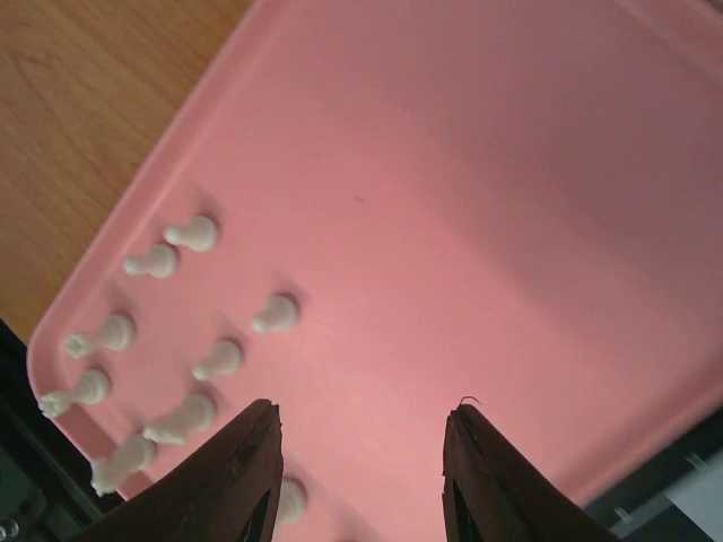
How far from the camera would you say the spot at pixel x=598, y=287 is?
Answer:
I'd say 163 mm.
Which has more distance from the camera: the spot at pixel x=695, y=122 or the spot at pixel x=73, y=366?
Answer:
The spot at pixel x=73, y=366, by depth.
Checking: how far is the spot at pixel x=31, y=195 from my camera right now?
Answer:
Roughly 224 mm from the viewpoint.
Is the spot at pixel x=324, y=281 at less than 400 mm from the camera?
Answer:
Yes
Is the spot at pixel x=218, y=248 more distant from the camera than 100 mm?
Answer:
Yes
